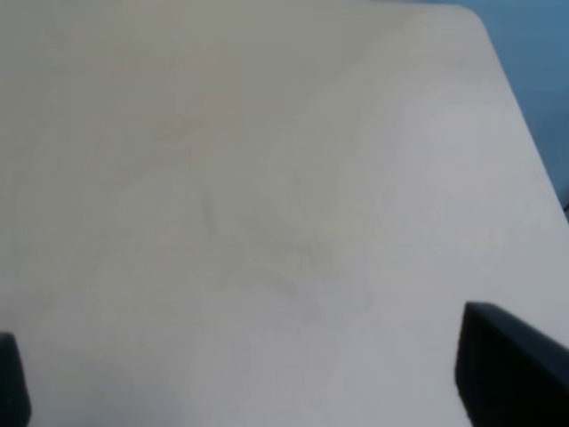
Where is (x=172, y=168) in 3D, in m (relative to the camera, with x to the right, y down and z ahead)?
(-0.103, -0.050, 0.479)

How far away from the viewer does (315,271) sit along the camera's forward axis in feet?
1.43

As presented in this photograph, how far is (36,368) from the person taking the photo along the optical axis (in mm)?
373

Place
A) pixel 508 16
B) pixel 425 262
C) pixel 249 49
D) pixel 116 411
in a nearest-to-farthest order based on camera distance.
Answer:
pixel 116 411 < pixel 425 262 < pixel 249 49 < pixel 508 16

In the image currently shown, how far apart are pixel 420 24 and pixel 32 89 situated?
1.380 ft

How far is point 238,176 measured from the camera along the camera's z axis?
1.580 ft

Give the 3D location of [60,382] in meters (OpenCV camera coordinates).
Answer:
(-0.153, 0.106, 0.369)

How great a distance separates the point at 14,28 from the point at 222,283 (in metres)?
0.36

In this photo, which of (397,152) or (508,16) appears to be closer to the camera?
(397,152)

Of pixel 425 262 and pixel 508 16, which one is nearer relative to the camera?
pixel 425 262

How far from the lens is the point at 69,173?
1.524ft

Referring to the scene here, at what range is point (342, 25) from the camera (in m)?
0.61

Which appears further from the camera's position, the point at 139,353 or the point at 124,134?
the point at 124,134

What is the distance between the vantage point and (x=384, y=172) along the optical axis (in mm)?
502

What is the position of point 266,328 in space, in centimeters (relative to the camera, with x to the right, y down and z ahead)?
(-1.7, 7.7, 40.5)

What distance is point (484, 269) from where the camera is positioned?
45.5cm

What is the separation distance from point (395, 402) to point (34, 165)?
347mm

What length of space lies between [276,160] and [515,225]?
0.22m

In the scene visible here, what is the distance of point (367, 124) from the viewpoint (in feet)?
1.75

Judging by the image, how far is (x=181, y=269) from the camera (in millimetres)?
425

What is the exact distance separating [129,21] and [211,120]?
0.16m

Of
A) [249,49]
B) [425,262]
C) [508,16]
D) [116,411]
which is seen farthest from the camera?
[508,16]

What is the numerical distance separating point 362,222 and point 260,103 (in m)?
0.16
